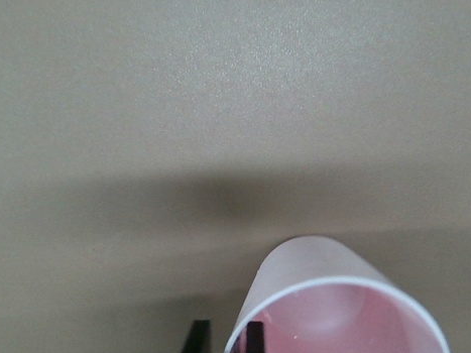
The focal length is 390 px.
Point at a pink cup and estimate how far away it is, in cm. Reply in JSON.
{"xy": [336, 319], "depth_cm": 19.8}
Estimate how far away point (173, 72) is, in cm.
18.7
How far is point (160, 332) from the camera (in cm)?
21.0
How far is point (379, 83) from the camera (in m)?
0.187
